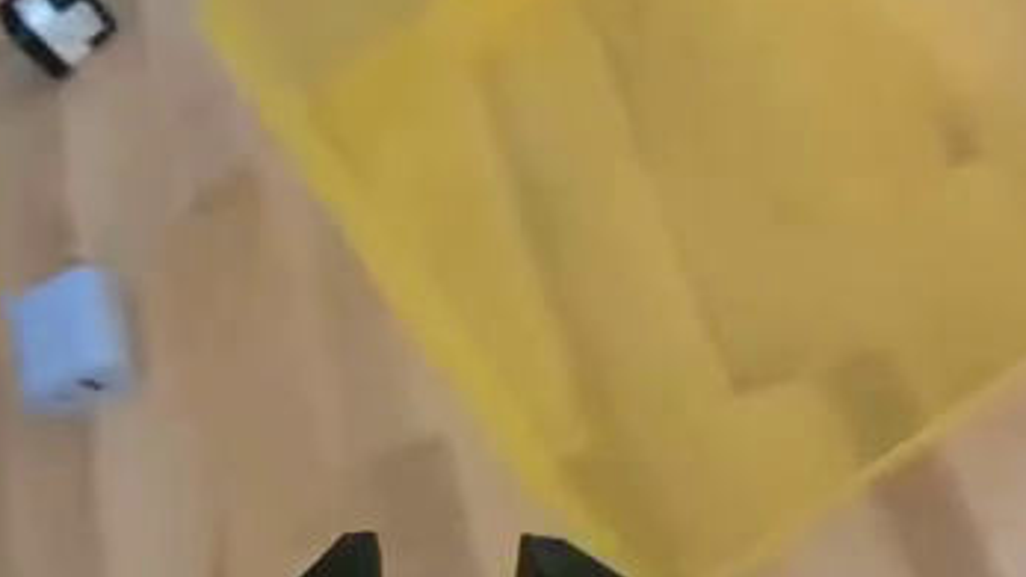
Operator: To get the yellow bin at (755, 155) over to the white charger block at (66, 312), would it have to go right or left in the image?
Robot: Left.
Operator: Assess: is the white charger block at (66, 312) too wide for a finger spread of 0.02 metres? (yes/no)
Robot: Yes.
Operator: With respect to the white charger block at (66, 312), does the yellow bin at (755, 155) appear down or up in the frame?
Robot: Up.
